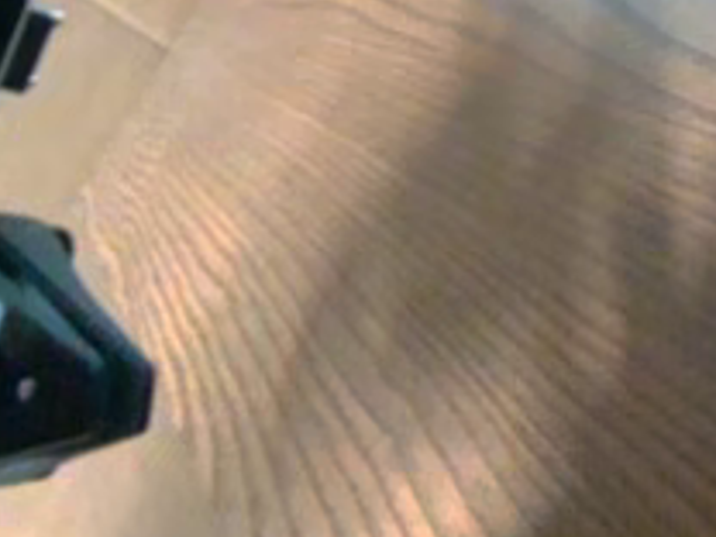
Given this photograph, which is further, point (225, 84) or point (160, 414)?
point (225, 84)

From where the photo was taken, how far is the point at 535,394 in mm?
288

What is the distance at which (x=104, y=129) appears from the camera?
2.931 feet

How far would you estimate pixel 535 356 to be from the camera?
29.6 cm

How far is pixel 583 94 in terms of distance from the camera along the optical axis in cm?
34.1

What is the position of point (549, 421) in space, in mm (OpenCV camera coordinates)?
(49, 39, 278)

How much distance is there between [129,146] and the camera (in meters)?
0.85

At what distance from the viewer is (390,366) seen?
36.1 cm

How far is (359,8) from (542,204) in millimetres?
261

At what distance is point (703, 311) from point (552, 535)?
0.06 metres

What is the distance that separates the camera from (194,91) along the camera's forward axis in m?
0.77

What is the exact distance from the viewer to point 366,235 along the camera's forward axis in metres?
0.42

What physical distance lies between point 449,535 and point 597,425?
0.182ft

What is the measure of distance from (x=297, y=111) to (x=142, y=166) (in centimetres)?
24.4

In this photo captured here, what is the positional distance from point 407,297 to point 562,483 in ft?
0.41

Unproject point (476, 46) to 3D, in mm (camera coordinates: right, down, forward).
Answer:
(46, -84, 425)

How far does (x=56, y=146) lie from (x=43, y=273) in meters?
0.66

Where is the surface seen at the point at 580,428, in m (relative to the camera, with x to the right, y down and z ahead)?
(0.054, 0.039, 0.266)

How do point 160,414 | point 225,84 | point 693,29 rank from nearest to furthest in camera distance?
point 693,29 < point 160,414 < point 225,84

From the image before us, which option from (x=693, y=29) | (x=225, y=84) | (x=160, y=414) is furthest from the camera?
(x=225, y=84)

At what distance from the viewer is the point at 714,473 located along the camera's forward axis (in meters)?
0.22
